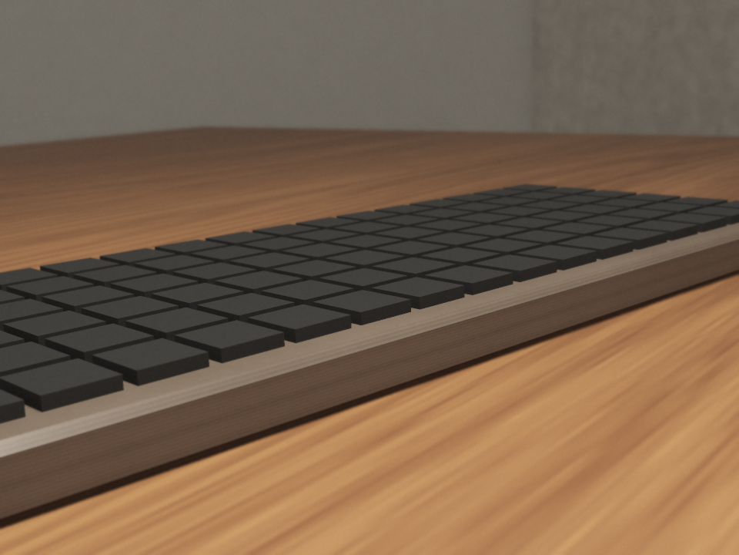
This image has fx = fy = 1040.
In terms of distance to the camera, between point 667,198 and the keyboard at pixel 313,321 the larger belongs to point 667,198.
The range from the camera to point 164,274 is 28 cm.
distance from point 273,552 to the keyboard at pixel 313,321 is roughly 7 cm
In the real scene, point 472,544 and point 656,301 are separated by 17 cm, point to point.
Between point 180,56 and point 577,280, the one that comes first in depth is point 577,280.
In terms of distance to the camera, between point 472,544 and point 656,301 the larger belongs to point 656,301.
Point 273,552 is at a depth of 16 cm.
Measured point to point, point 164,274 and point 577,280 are 11 cm apart.
